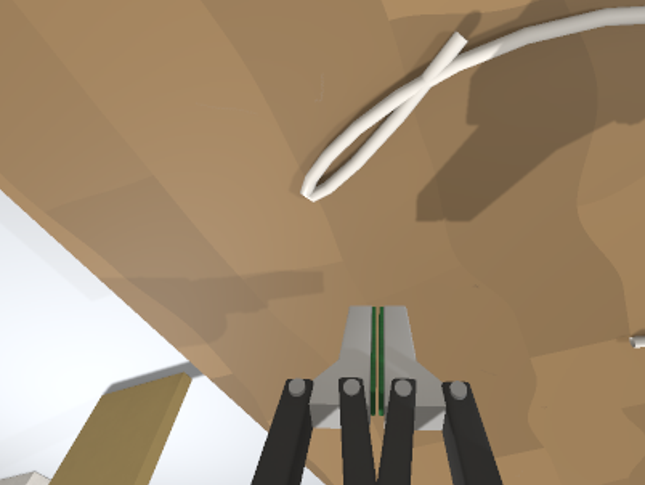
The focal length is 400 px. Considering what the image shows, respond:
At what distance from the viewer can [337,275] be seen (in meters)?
0.165

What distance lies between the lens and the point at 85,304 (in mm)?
1475

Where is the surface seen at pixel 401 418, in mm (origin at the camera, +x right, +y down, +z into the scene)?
(21, 44, 106)

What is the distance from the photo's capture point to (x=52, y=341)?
162.8 centimetres

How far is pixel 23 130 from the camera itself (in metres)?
0.139

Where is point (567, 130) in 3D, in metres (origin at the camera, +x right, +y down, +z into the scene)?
(0.078, -0.035, 0.114)

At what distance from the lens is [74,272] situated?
1378 mm

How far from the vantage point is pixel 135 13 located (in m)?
0.110

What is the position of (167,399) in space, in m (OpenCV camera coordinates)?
(-0.540, 0.554, 1.603)

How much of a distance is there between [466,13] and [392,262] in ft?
0.303

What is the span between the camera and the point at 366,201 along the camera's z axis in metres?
0.141

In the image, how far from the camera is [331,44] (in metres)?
0.108

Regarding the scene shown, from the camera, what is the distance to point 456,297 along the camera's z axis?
6.54 inches
